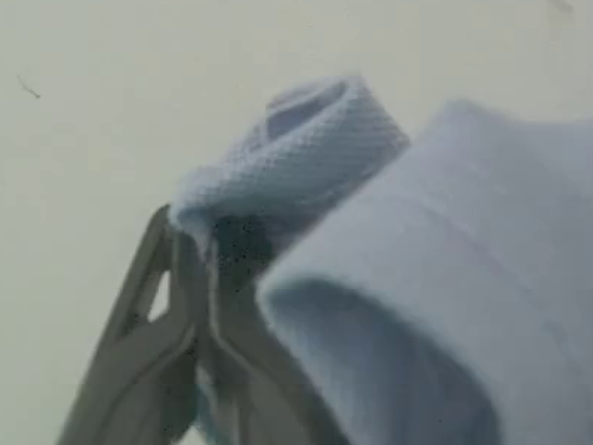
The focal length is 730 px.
Taking 70 centimeters as the threshold, is the surface at 105,269 beyond it from the camera?
Answer:
nope
Any idea how far the surface at 125,227 is from the surface at 73,281? Report lengths in cm. Leave out the unit.
Answer:
3.0
distance camera the surface at 49,227
Report lengths in cm. Leave out the unit.
Answer:
28.6
What's the distance to the surface at 363,11 from the camera position? Report lengths in cm. Leave out the unit.
Answer:
29.5
What's the as-the-crow-flies distance from the surface at 105,269 to the surface at 49,227? Report lengths in cm. Leave out the unit.
Answer:
2.8
Give me the range from the camera to the surface at 73,281. Report lengths in cm. Leave out the unit.
Answer:
29.2
